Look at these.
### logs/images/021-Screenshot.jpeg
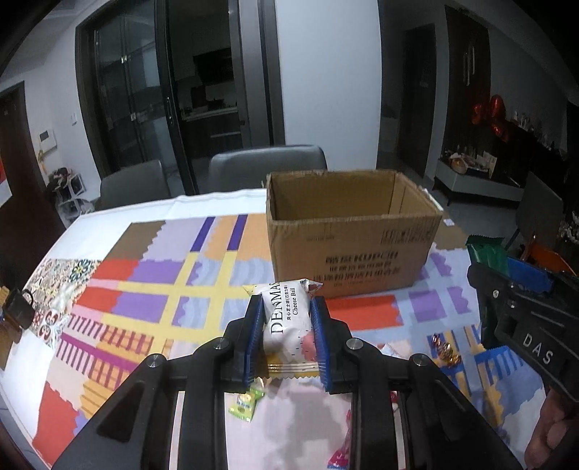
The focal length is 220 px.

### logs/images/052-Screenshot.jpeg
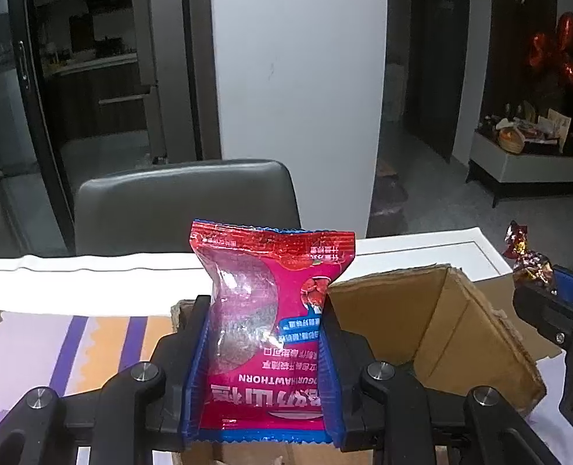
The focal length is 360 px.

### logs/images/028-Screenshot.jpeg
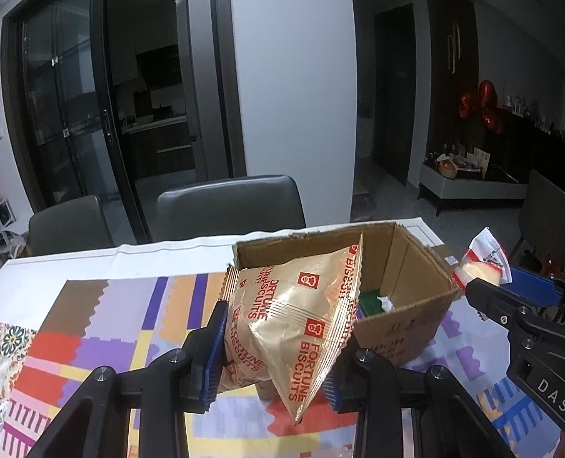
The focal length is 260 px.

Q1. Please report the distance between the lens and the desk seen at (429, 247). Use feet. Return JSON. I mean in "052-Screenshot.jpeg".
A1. {"result_ft": 1.9}

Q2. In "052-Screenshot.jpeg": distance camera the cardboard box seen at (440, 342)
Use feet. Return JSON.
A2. {"result_ft": 1.0}

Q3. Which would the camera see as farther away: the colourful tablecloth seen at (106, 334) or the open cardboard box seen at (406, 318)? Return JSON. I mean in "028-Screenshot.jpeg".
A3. {"result": "colourful tablecloth"}

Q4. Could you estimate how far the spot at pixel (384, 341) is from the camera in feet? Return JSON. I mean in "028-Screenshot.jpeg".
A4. {"result_ft": 0.8}

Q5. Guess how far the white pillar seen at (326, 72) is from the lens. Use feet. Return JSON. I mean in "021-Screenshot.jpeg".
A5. {"result_ft": 3.2}

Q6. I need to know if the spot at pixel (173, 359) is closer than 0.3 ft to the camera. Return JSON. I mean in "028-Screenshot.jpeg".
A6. {"result": true}

